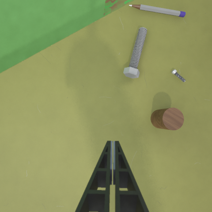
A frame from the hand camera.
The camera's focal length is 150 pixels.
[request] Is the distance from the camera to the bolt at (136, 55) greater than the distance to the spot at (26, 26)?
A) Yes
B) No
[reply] B)
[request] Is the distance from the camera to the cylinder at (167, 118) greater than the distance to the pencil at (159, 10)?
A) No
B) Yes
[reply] A)
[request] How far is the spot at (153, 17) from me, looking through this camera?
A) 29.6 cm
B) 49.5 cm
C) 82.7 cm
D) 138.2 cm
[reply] A)
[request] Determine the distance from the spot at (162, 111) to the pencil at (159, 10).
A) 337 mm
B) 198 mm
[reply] B)
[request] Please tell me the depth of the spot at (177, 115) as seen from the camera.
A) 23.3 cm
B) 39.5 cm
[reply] A)
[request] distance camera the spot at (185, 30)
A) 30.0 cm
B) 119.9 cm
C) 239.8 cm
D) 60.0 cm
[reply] A)
